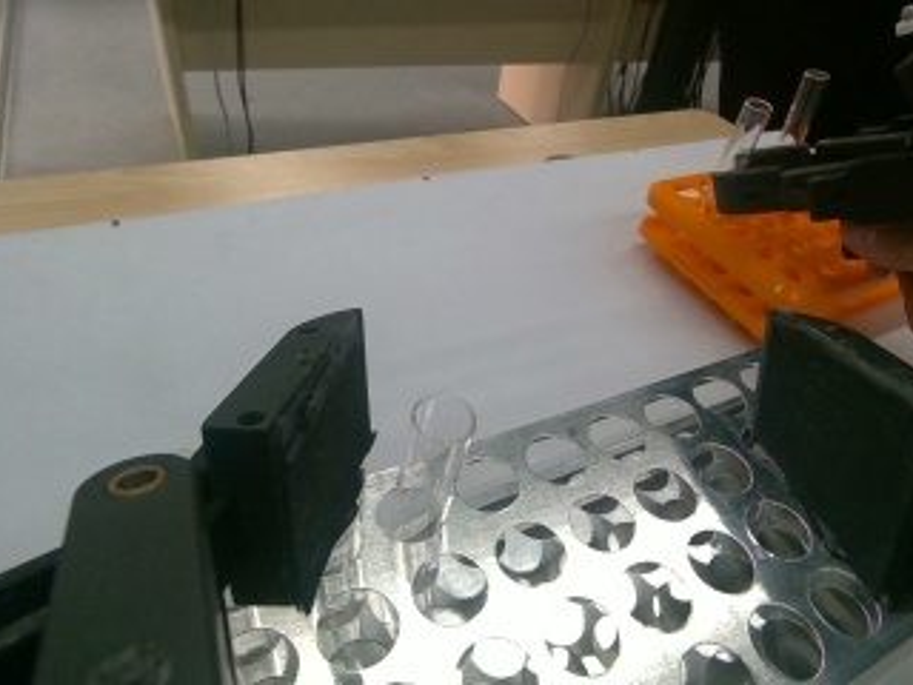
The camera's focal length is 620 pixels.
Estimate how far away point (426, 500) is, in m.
0.169
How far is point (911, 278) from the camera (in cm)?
29.7
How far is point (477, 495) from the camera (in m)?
0.172
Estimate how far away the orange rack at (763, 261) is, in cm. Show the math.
True size ≈ 12.8 cm
Opposite edges: (678, 178), (839, 319)
Size in pixels = √((839 − 678)² + (319 − 178)²) = 214 px
Depth = focal length × true size / size in pixels = 620 × 12.8 / 214 = 37.1 cm
